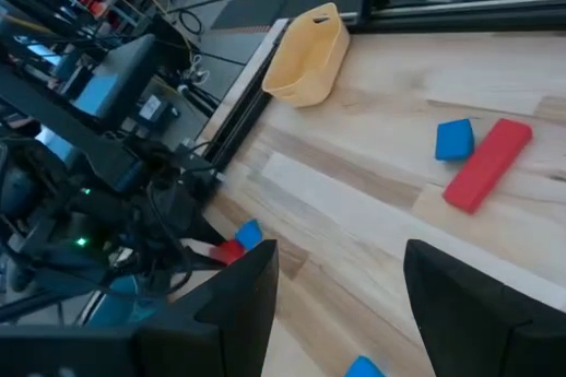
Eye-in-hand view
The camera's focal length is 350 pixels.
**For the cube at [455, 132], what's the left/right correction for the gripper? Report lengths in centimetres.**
right by 12.7 cm

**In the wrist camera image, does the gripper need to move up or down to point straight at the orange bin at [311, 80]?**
up

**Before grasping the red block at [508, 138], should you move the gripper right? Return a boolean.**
true

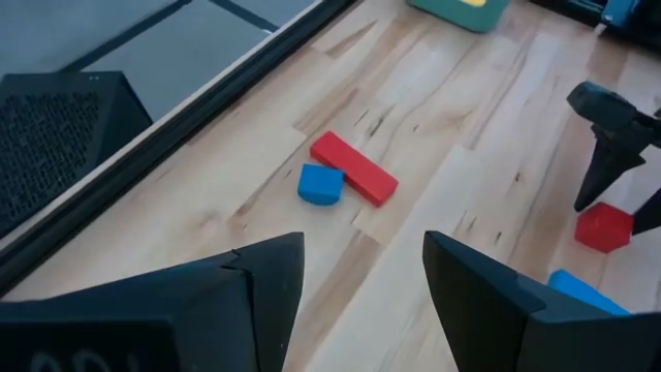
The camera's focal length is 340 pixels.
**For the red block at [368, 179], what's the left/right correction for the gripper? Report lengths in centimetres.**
right by 2.2 cm

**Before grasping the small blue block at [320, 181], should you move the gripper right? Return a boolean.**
false

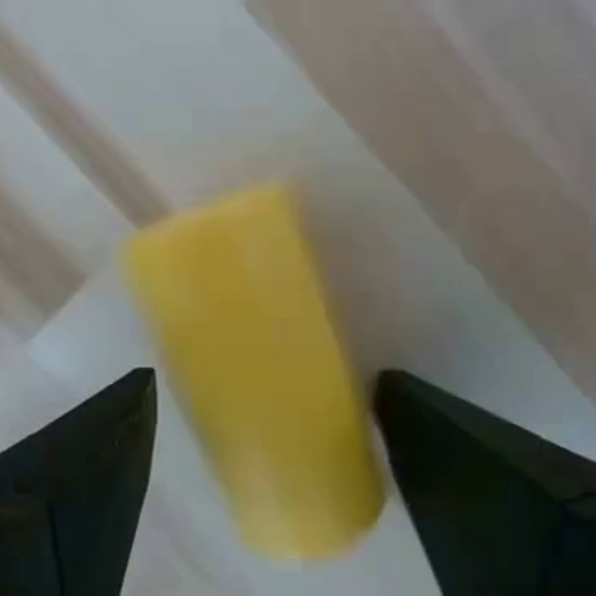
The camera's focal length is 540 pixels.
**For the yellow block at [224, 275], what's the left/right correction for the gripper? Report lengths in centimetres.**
left by 1.1 cm

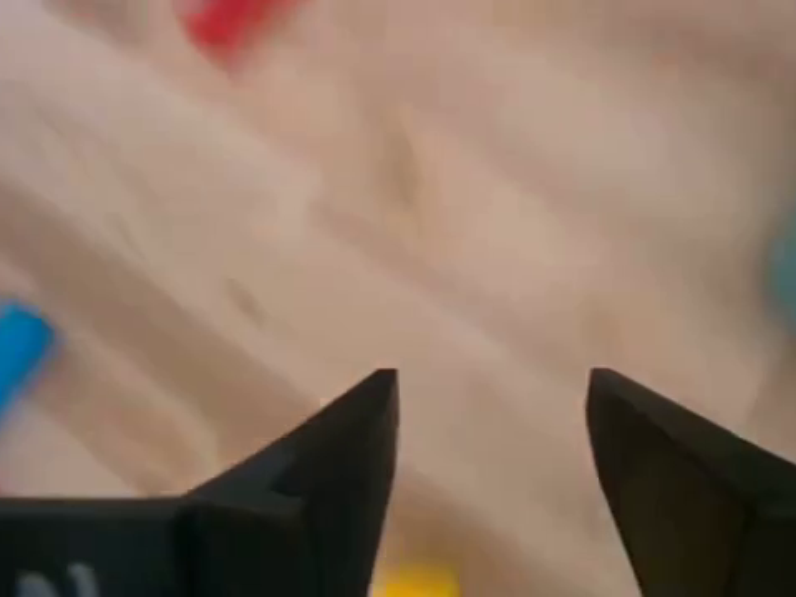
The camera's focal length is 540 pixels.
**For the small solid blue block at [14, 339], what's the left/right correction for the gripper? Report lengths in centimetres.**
left by 22.1 cm

